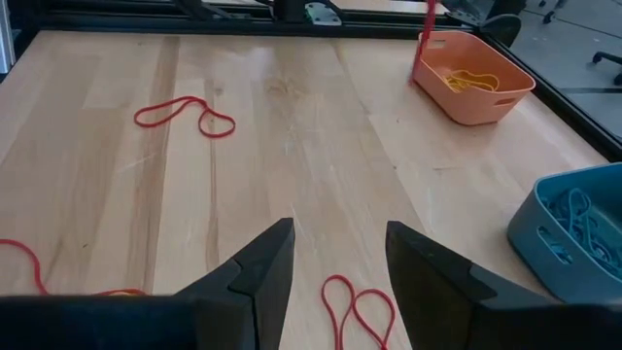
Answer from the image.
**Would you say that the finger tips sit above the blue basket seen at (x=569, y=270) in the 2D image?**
Yes

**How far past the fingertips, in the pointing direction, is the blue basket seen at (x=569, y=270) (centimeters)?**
10.6 centimeters

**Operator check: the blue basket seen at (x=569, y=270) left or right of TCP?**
Right

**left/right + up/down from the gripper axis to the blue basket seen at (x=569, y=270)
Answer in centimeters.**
Right 18.8 centimeters / down 9.8 centimeters

